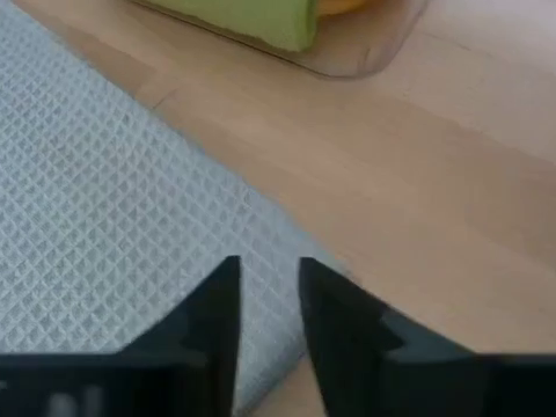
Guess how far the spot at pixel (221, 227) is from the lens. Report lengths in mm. 176 millimeters, roughly.
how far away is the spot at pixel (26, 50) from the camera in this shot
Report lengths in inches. I'd estimate 9.1 inches.
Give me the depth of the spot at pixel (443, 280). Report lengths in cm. I'd say 16.2 centimeters.
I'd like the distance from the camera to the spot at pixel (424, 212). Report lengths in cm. Maybe 17.4 centimeters.
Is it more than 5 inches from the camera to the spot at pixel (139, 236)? yes
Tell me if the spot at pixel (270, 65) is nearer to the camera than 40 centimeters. yes
